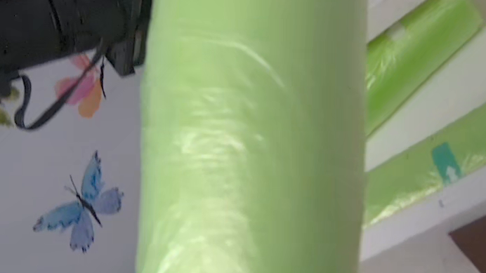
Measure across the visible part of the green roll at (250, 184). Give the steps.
True size ≈ 4.1 cm
Opposite edges: (142, 180), (363, 189)
Size in the image = sqrt((363 - 142)^2 + (189 - 180)^2) = 221 px
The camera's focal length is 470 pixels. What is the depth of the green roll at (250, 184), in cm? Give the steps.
Distance from the camera = focal length * true size / size in the image = 470 * 4.1 / 221 = 8.7 cm
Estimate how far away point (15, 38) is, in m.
0.329
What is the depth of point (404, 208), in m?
0.226
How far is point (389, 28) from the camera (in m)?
0.303
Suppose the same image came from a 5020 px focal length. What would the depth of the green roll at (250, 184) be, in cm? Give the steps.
Distance from the camera = focal length * true size / size in the image = 5020 * 4.1 / 221 = 93.1 cm
